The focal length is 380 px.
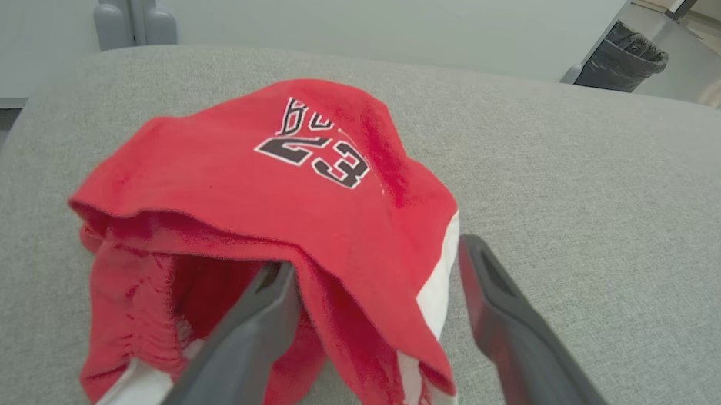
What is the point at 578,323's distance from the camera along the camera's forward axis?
0.224 meters

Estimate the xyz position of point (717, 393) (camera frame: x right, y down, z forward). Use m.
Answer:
(0.229, 0.122, 0.223)

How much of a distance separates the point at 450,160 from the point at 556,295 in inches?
4.81

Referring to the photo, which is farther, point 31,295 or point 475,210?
point 475,210

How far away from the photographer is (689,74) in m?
2.080

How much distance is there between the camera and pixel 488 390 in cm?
18.5

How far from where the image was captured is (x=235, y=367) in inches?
2.74

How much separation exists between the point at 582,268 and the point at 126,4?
66.3 centimetres

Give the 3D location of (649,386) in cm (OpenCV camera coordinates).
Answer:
(17.1, 10.9, 21.1)

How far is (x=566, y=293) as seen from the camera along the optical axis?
0.779 ft

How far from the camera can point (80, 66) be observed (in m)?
0.298

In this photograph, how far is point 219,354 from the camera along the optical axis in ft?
0.234

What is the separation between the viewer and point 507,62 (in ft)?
2.841

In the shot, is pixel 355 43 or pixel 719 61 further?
pixel 719 61

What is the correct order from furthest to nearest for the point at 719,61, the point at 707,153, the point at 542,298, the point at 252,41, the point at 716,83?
the point at 719,61 > the point at 716,83 > the point at 252,41 > the point at 707,153 > the point at 542,298

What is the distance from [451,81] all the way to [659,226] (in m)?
0.235

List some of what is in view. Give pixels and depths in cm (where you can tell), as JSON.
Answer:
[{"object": "clothing", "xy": [224, 168]}, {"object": "seat", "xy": [608, 206], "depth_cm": 30.9}]
